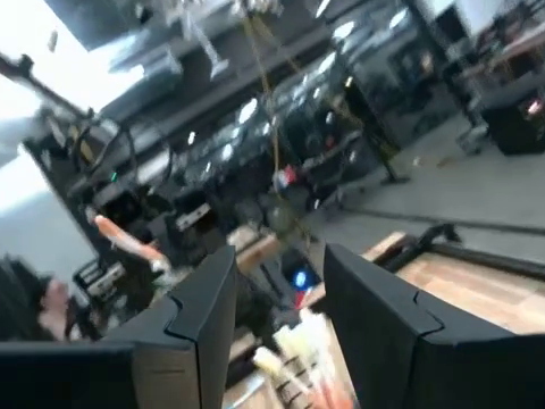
the spot at pixel (211, 114) vs the spot at pixel (31, 230), which is further away
Answer:
spot at pixel (211, 114)
Looking at this photo, what's the depth of the spot at pixel (344, 243) in cm? Digits only.
Answer:
363
Tell me the distance from the viewpoint to the spot at pixel (366, 249). Give it in cm. Digits only.
Answer:
319
Which has the larger distance to the camera, the spot at pixel (525, 63) or the spot at pixel (214, 385)?
Answer:
spot at pixel (525, 63)
